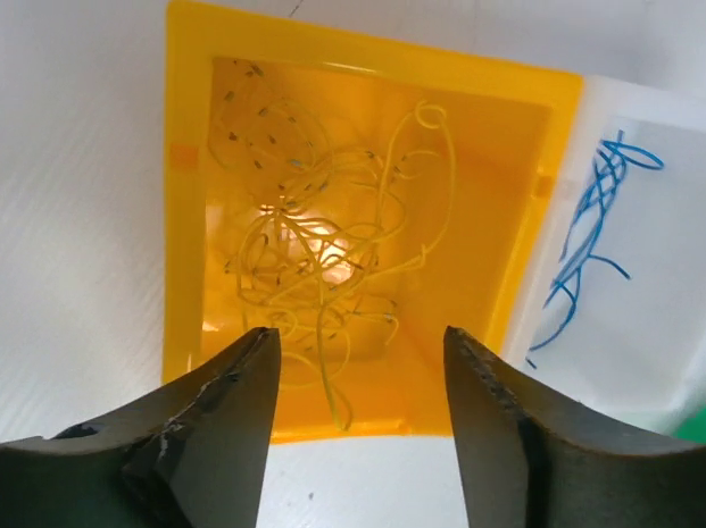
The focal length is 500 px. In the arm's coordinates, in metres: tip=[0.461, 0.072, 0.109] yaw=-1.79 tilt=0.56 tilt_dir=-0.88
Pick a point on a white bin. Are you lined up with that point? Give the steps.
White bin: pixel (695, 114)
Spot straight below the gripper: (297, 245)
Gap right in the image ≈ 0.124 m
Gap up in the image ≈ 0.059 m
Image right, in the arm's axes = (cos(yaw), sin(yaw)) = (cos(-1.79), sin(-1.79)) = (-0.217, -0.976)
Image up, in the arm's axes = (-sin(yaw), cos(yaw)) = (0.976, -0.217)
Move = gap right × image right + gap up × image up = 0.124 × (-0.217, -0.976) + 0.059 × (0.976, -0.217) = (0.031, -0.134) m
New position = tip + move = (0.461, 0.072) + (0.031, -0.134) = (0.492, -0.062) m
Length of the move = √(0.031² + (-0.134)²) = 0.138 m
Lined up (within 0.02 m)? 0.138 ≥ 0.02, so no
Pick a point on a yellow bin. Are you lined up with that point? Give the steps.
Yellow bin: pixel (365, 72)
Spot straight below the gripper: (297, 245)
Gap right in the image ≈ 0.005 m
Gap up in the image ≈ 0.074 m
Image right, in the arm's axes = (cos(yaw), sin(yaw)) = (cos(-1.79), sin(-1.79)) = (-0.217, -0.976)
Image up, in the arm's axes = (-sin(yaw), cos(yaw)) = (0.976, -0.217)
Move = gap right × image right + gap up × image up = 0.005 × (-0.217, -0.976) + 0.074 × (0.976, -0.217) = (0.071, -0.021) m
New position = tip + move = (0.461, 0.072) + (0.071, -0.021) = (0.532, 0.051) m
Length of the move = √(0.071² + (-0.021)²) = 0.074 m
Lined up (within 0.02 m)? 0.074 ≥ 0.02, so no
